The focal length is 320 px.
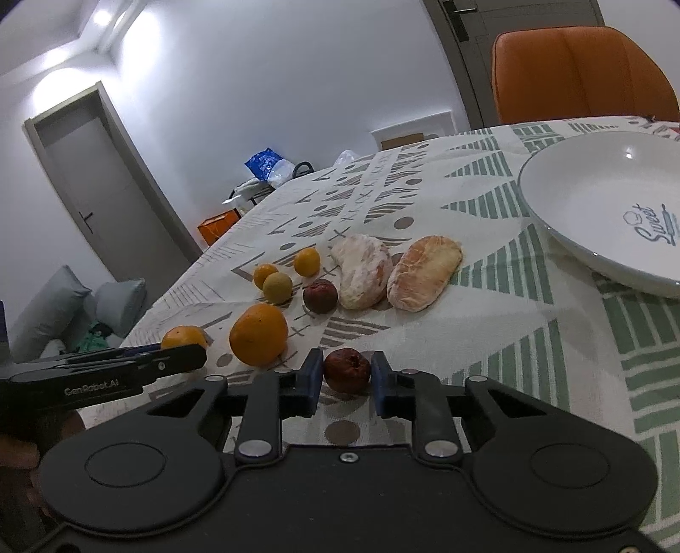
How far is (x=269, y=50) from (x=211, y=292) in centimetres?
179.0

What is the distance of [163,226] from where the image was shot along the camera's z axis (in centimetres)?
246.7

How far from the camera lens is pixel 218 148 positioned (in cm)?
206.0

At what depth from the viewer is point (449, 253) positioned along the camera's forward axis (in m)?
0.21

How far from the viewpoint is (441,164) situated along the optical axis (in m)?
0.35

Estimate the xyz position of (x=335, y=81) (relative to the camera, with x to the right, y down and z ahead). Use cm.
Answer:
(-7.8, -110.1, 150.6)

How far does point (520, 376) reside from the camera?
12.9cm

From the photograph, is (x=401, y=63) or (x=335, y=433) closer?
(x=335, y=433)

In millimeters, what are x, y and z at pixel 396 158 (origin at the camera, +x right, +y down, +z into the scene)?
(70, -182, 446)

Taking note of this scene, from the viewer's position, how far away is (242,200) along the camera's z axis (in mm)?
2044

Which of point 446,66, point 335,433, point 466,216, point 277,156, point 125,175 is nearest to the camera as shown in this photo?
point 335,433

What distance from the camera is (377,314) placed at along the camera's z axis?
0.682 ft

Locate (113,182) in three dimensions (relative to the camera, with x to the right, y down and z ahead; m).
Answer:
(-1.976, -0.821, 2.016)

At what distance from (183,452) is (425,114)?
1.75m

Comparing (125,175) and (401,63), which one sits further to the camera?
(125,175)

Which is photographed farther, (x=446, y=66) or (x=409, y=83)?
(x=409, y=83)

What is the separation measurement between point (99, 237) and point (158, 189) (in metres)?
0.67

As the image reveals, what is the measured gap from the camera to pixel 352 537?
0.04 metres

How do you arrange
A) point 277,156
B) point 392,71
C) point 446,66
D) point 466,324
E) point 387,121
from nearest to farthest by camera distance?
point 466,324
point 446,66
point 392,71
point 387,121
point 277,156

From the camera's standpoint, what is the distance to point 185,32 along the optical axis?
1.44 meters

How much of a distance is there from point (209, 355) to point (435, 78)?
63.88 inches

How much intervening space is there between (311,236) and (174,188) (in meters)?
2.71

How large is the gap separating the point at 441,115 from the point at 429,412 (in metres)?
1.68
